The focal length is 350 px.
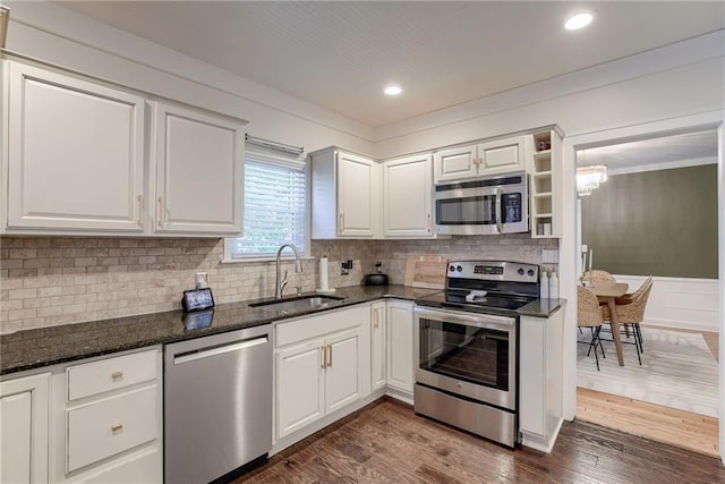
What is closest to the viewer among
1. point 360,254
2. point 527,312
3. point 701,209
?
point 527,312

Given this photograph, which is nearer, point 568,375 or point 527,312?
point 527,312

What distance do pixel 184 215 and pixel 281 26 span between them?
4.22ft

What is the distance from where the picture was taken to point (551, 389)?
2.43 metres

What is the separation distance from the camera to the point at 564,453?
2320 millimetres

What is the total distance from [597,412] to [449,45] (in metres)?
3.06

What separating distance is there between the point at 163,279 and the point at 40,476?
3.82ft

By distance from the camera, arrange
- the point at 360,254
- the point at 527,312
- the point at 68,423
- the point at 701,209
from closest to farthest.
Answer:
1. the point at 68,423
2. the point at 527,312
3. the point at 360,254
4. the point at 701,209

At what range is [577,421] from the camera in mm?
2754

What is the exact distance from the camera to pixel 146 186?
6.56 ft

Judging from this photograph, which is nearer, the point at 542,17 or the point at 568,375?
the point at 542,17

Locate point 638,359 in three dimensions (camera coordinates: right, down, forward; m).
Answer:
(3.20, 1.37, 4.10)

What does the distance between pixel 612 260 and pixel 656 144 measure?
7.23 feet

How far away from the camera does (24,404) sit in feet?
4.50

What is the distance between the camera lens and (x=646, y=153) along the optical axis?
197 inches

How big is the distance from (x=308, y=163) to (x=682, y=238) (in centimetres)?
590

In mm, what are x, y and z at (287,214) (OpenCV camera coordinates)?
(-681, -246, 3189)

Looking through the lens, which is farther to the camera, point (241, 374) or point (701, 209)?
point (701, 209)

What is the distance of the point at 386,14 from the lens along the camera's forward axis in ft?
6.62

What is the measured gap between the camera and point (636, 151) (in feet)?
16.0

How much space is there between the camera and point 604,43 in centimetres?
231

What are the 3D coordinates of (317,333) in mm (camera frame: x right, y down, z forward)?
(-316, 648, 2492)

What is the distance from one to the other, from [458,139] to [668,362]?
11.7 feet
